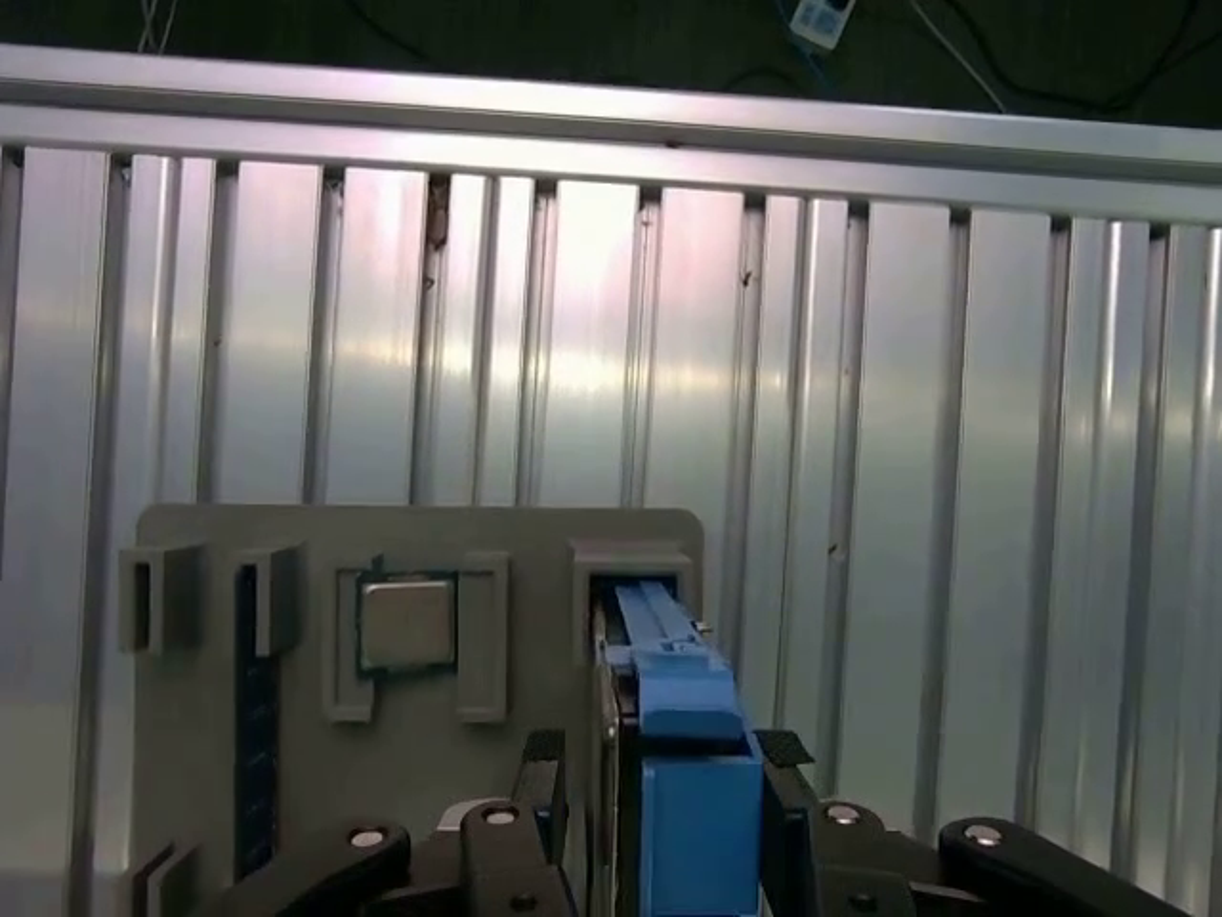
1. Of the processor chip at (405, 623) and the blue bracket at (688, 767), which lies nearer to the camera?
The blue bracket.
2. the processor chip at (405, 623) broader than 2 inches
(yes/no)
No.
